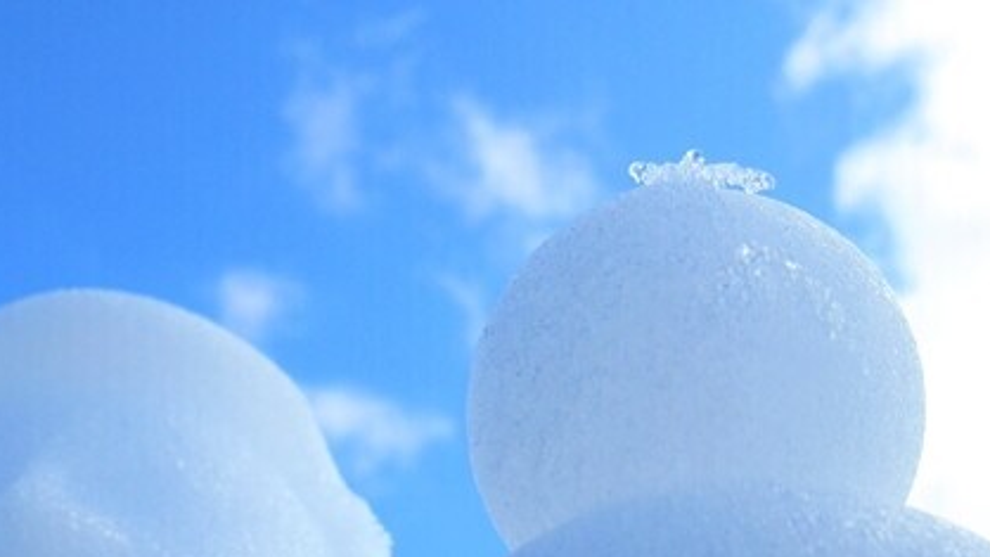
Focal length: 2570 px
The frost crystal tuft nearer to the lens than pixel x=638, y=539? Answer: no
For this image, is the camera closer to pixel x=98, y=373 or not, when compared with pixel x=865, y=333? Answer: no
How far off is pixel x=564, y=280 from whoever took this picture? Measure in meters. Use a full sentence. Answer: Pixel x=564, y=280 appears at a camera distance of 0.327 m.
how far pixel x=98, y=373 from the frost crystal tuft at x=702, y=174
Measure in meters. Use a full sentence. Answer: The 3D distance between pixel x=98, y=373 and the frost crystal tuft at x=702, y=174 comes to 0.090 m.
